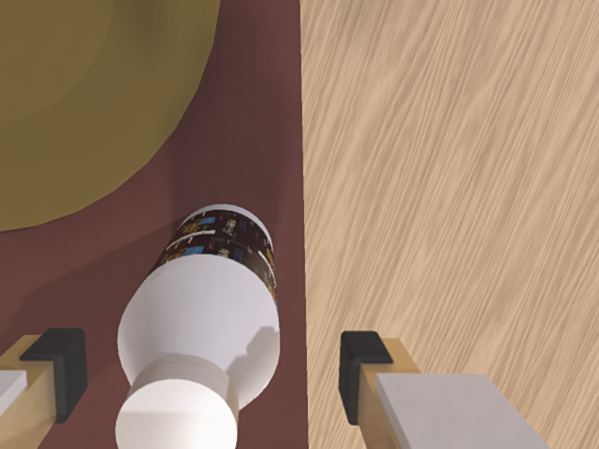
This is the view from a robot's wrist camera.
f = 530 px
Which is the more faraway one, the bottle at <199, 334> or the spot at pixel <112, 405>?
spot at pixel <112, 405>
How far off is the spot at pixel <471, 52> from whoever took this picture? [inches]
10.8
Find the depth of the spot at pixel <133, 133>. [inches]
10.0
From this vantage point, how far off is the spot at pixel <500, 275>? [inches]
11.9
